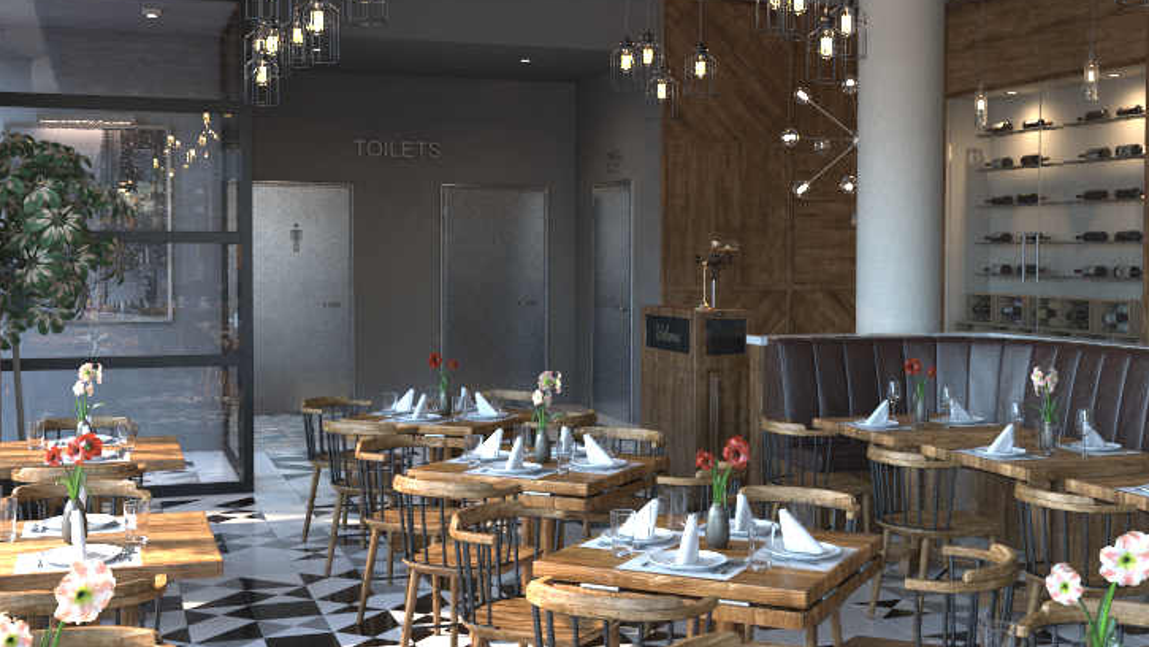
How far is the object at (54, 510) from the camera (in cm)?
470.6
